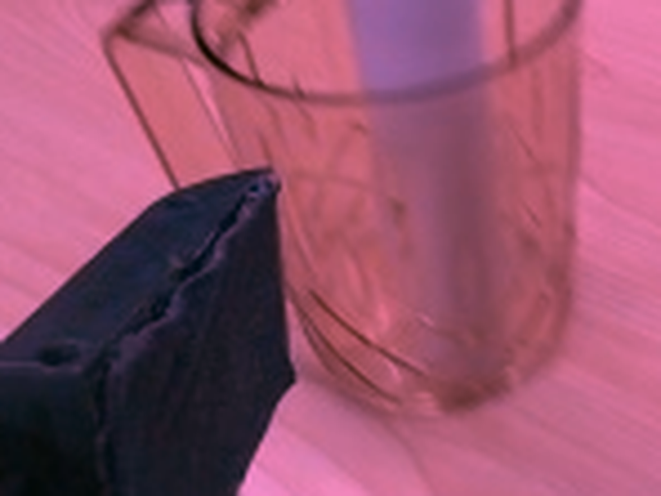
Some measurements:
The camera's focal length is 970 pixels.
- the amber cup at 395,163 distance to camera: 18 centimetres.
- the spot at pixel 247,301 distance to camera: 9 centimetres.
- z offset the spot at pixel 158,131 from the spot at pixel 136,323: 17 centimetres.
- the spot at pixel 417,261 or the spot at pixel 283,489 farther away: The spot at pixel 283,489.
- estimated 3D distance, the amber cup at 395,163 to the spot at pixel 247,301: 9 centimetres.
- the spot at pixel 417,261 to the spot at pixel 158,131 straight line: 8 centimetres.
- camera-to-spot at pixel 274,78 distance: 22 centimetres.
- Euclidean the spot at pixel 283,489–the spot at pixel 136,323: 17 centimetres.
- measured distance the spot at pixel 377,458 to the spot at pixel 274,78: 9 centimetres.
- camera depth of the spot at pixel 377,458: 24 centimetres.
